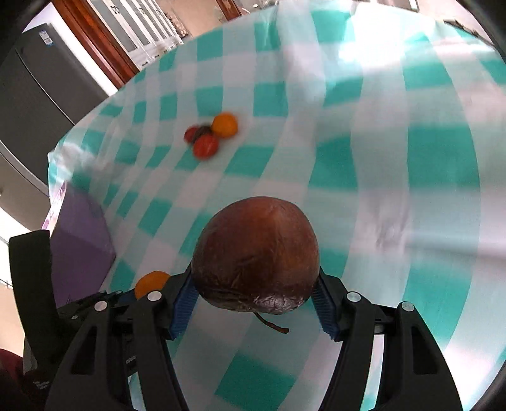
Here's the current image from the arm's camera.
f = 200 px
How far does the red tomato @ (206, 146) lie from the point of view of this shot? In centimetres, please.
26.5
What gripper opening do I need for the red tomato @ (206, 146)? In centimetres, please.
4.2
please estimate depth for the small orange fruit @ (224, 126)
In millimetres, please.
269
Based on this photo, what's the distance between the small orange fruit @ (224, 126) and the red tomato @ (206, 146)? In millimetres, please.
40
